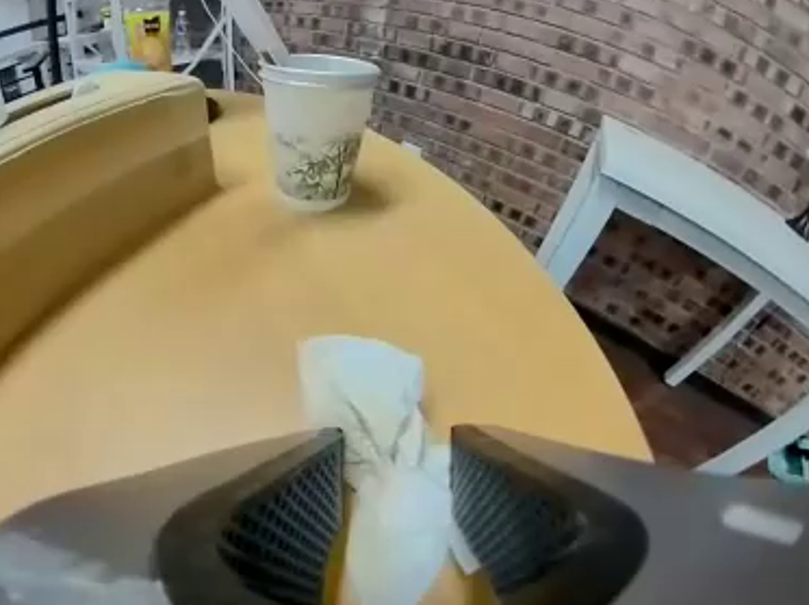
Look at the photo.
(1) Does the paper cup fit in 39 mm of space side to side? Write 1 for yes and 0 for no.
Solution: 0
(2) Tell me the distance between the camera and the crumpled white tissue. Report lengths in millimetres.
Solution: 109
